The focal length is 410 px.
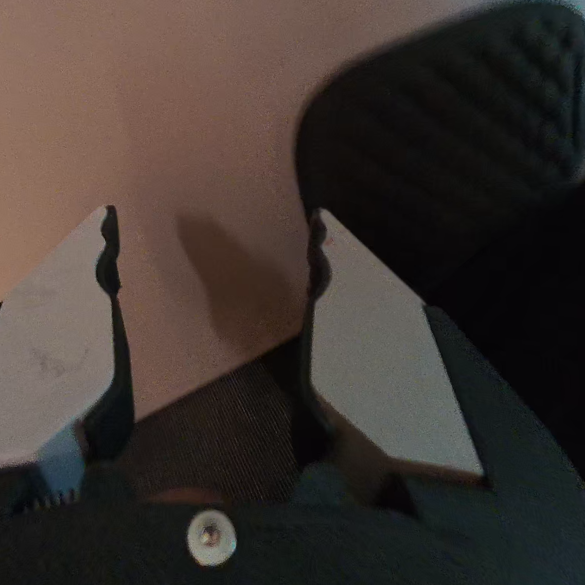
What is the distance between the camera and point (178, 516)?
53 millimetres

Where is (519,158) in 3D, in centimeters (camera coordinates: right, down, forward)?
(12.5, -8.0, 25.9)

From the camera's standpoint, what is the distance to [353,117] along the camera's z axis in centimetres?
20.4

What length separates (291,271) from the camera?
246 mm

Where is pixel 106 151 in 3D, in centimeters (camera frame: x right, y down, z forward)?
(-8.7, -6.6, 17.3)

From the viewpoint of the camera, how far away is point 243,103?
0.193 m

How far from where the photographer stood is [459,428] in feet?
0.246

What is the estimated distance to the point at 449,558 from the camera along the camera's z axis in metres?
0.056

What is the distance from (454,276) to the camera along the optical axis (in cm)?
30.4

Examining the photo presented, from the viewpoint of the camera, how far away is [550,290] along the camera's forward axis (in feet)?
0.935

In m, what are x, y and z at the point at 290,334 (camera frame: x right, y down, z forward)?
(-0.005, 0.023, 0.265)

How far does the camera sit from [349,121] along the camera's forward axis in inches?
8.03
